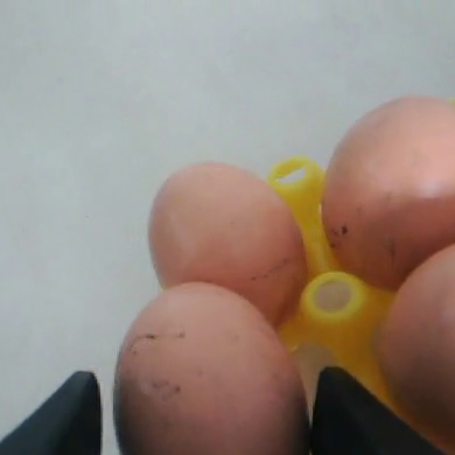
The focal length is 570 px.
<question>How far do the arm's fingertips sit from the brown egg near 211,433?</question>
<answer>approximately 1.8 cm</answer>
